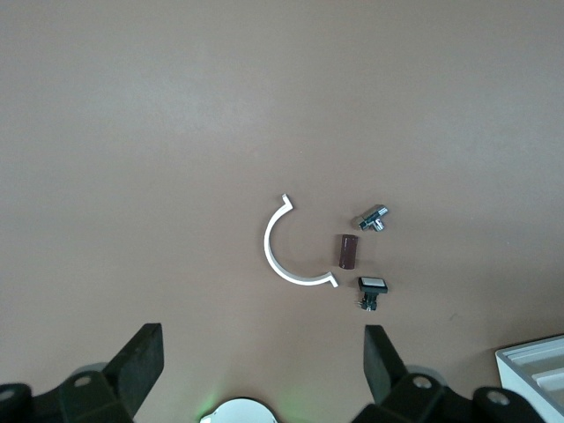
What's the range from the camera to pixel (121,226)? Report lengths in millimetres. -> 668
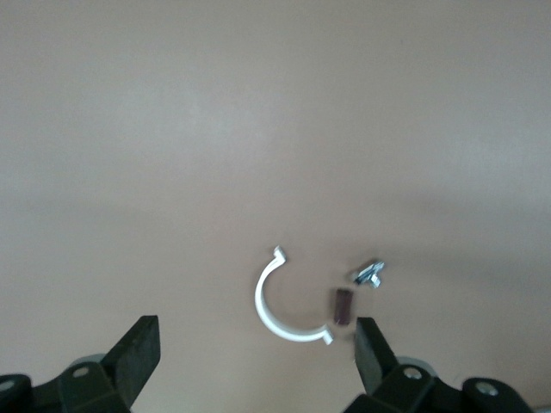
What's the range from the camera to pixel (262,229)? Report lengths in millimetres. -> 613
